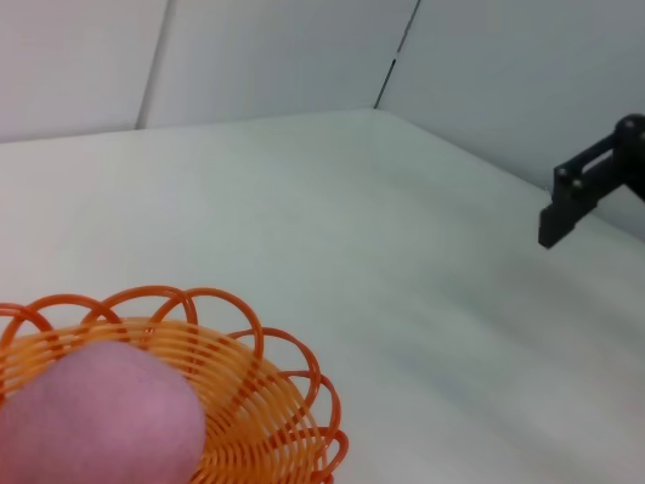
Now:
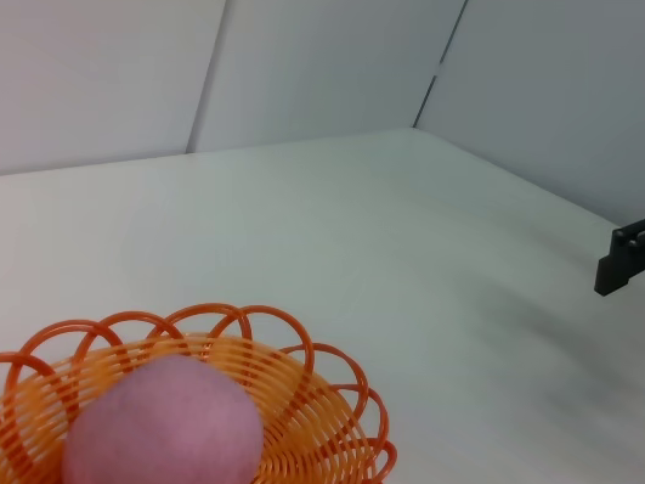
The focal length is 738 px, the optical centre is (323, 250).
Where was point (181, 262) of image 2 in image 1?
[126, 242]
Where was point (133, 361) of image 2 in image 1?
[65, 348]
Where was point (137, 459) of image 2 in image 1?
[63, 455]
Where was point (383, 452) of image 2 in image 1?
[334, 442]
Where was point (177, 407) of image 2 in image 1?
[109, 399]
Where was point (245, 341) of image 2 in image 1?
[190, 325]
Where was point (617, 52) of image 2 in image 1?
[578, 34]
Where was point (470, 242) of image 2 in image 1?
[429, 224]
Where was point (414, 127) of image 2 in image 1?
[375, 107]
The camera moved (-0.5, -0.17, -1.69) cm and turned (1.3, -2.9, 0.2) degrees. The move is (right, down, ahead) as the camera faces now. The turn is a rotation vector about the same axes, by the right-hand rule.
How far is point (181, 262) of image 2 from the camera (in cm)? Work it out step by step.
Match in image 1: (126, 242)
Lens distortion: small
Without the rotation = (126, 242) rotated by (-1.3, 2.9, -0.2) degrees = (166, 259)
Disparity in x = 166 − 181 = -15 px
Pixels from centre = 166 − 323 = -157 px
Depth = (focal length × move right − pixels from centre × move ahead) ÷ disparity = (738 × (-0.5) − (-157) × (-1.69)) ÷ (-15) = (-369 − 265.33) ÷ (-15) = -634.33 ÷ (-15) = 42.3 cm
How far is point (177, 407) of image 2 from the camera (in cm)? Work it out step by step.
Match in image 1: (109, 399)
Lens distortion: small
Without the rotation = (109, 399) rotated by (-1.3, 2.9, -0.2) degrees = (149, 415)
Disparity in x = 149 − 177 = -28 px
Pixels from centre = 149 − 323 = -174 px
Depth = (focal length × move right − pixels from centre × move ahead) ÷ disparity = (738 × (-0.5) − (-174) × (-1.69)) ÷ (-28) = (-369 − 294.06) ÷ (-28) = -663.06 ÷ (-28) = 23.7 cm
